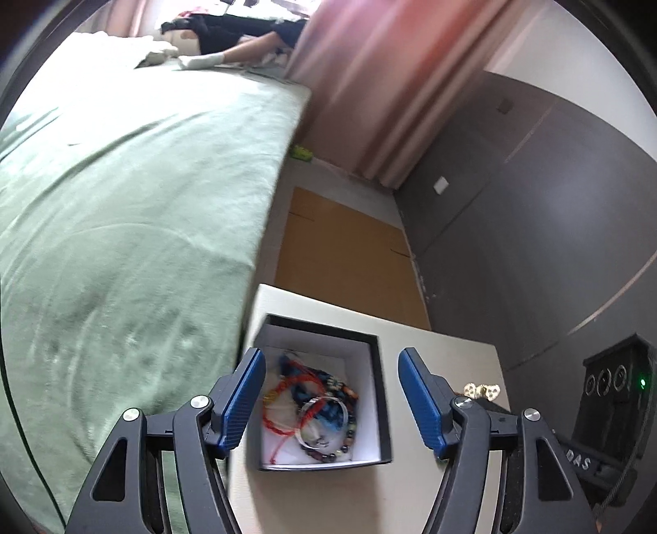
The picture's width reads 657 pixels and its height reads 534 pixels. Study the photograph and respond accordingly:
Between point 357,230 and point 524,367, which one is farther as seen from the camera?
point 357,230

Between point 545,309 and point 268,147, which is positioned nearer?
point 268,147

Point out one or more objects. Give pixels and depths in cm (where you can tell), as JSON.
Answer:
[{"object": "dark wall", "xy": [534, 206], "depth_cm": 66.5}, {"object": "cardboard sheet", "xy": [349, 242], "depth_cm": 113.4}, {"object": "green cover", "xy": [123, 197], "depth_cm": 23.9}, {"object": "black jewelry box", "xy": [380, 394], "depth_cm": 19.4}, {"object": "white table", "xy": [444, 341], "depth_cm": 35.4}, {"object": "silver ring", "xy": [316, 407]}]

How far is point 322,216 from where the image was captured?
3.826ft

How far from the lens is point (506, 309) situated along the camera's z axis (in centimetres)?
72.1

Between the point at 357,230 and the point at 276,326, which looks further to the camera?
the point at 357,230

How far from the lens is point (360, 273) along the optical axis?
1.052 m

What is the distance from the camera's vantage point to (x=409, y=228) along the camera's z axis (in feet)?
4.642

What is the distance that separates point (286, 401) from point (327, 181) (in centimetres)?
139.5

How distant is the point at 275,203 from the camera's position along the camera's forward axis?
1.077 metres

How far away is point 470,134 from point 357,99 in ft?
2.126

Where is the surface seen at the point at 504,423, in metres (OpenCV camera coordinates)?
(0.061, 0.048, 0.063)

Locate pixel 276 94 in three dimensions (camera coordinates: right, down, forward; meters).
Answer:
(-0.215, -0.756, 0.777)

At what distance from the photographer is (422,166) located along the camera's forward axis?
1.408 metres

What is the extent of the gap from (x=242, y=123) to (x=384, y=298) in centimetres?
82.0

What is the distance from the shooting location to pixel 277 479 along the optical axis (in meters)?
0.161

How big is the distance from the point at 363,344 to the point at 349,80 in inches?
56.32

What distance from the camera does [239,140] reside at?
17.50 inches
